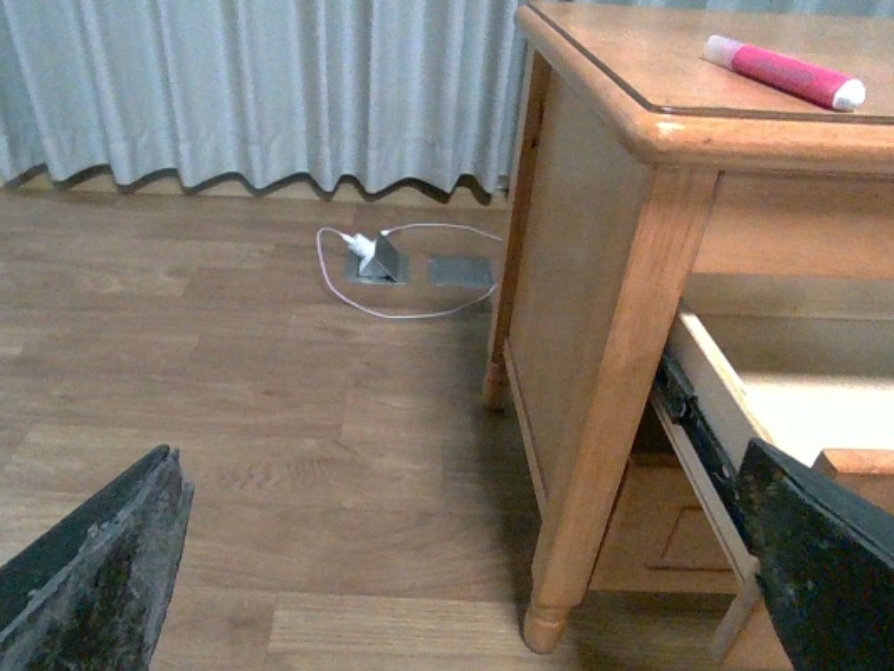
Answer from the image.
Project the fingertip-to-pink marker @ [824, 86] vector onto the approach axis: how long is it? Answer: 289 mm.
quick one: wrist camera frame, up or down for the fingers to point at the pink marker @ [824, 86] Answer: Up.
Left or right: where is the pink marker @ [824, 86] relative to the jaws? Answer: Right.
